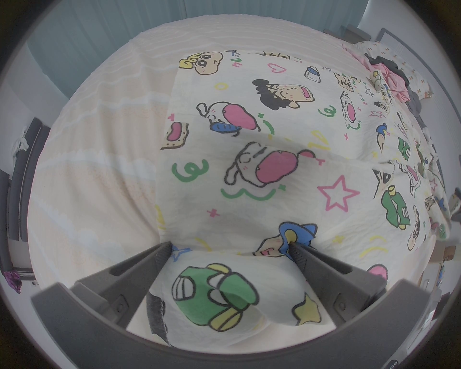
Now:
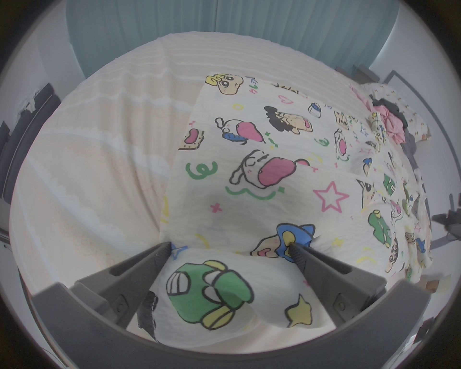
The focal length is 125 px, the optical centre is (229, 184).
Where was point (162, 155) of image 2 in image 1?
[147, 160]
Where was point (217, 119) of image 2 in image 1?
[199, 106]
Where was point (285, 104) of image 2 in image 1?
[276, 73]
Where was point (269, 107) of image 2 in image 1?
[259, 80]
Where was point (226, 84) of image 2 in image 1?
[203, 64]
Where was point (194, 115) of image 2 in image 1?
[172, 106]
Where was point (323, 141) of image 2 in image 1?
[328, 109]
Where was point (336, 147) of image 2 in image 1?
[345, 113]
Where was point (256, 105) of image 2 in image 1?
[243, 81]
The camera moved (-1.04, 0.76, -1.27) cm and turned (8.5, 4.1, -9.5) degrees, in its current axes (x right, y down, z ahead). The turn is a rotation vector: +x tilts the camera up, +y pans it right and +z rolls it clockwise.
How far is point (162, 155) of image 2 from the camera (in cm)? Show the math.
In image 1: (147, 160)
Lens distortion: too large to triangulate
Estimated depth ~ 9.6 cm
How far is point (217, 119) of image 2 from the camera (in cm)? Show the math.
In image 1: (199, 106)
Lens distortion: too large to triangulate
Estimated depth ~ 11.4 cm
